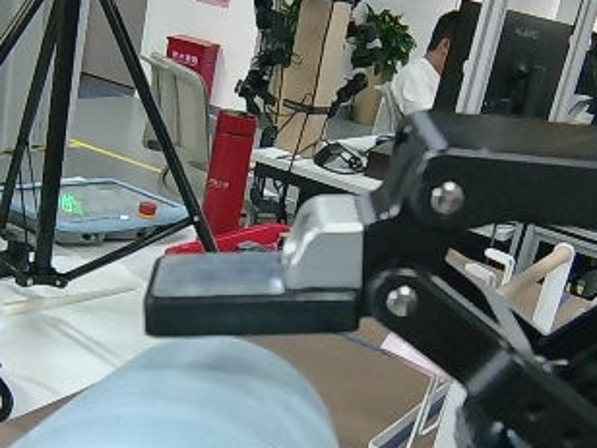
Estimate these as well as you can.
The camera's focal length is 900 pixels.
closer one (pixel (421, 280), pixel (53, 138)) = pixel (421, 280)
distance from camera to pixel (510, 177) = 149 millimetres
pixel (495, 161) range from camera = 148 millimetres
